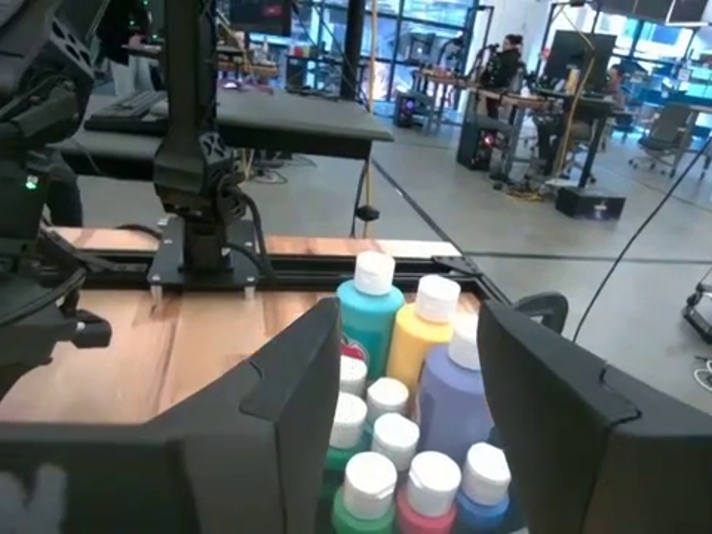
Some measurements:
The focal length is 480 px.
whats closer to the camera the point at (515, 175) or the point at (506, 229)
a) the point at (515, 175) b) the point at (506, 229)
b
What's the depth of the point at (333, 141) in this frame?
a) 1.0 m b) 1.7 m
a
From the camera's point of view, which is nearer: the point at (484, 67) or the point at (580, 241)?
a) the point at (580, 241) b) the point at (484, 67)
a
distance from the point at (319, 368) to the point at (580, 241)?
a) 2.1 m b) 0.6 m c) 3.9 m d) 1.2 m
c
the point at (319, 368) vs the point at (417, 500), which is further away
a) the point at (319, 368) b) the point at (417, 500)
b
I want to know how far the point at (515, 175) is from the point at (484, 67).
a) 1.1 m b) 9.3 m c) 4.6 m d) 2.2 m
a
